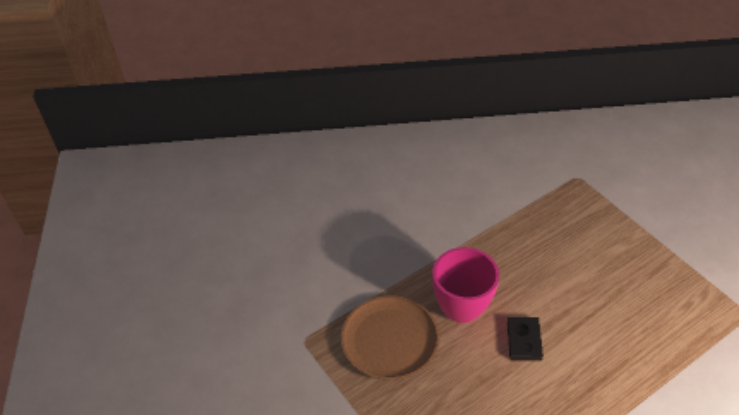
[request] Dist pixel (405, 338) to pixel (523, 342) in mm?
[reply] about 172 mm
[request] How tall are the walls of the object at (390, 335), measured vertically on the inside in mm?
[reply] about 9 mm
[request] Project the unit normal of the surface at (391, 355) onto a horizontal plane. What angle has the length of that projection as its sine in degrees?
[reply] about 0 deg
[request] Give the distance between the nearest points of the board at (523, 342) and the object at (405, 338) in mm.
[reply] about 102 mm
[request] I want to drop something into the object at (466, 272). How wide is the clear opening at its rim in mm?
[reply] about 86 mm
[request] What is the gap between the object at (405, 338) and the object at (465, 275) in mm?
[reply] about 17 mm
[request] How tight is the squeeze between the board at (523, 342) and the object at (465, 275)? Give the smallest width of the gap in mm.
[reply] about 35 mm
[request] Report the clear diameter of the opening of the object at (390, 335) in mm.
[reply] about 137 mm
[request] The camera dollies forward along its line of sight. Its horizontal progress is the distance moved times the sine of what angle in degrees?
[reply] about 42 deg
